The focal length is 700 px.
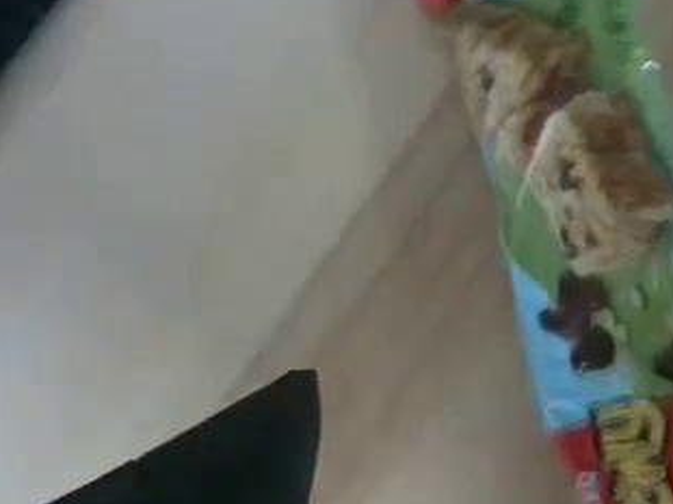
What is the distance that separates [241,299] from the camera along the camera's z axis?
0.14 m

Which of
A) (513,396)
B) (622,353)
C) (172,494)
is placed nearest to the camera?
(172,494)

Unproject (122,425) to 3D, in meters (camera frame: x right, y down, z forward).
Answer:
(-0.038, 0.032, 0.137)

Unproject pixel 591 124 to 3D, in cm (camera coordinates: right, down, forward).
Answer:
(4.1, -2.1, 10.8)

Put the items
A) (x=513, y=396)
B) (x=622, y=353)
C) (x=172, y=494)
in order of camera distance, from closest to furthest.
1. (x=172, y=494)
2. (x=622, y=353)
3. (x=513, y=396)

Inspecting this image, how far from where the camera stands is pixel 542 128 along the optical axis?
111mm

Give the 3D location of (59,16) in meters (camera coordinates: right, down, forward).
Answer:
(-0.051, -0.044, 0.147)

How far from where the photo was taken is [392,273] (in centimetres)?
13.1

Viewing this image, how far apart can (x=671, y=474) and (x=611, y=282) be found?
0.03m

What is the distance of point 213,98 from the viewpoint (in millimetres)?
141

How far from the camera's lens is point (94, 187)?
0.14 m

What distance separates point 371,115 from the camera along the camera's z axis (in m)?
0.14

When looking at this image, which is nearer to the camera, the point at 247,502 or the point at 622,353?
the point at 247,502

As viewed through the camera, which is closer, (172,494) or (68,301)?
(172,494)

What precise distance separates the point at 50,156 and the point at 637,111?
4.20 inches

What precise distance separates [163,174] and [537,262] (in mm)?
72

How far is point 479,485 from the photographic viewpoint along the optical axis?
0.408ft

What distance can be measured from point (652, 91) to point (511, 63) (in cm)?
2.3

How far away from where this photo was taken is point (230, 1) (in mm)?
143

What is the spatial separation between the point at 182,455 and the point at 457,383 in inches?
2.41

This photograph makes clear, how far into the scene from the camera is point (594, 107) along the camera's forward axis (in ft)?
0.36

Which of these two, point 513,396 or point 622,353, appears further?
point 513,396

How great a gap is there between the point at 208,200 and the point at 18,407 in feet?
0.17
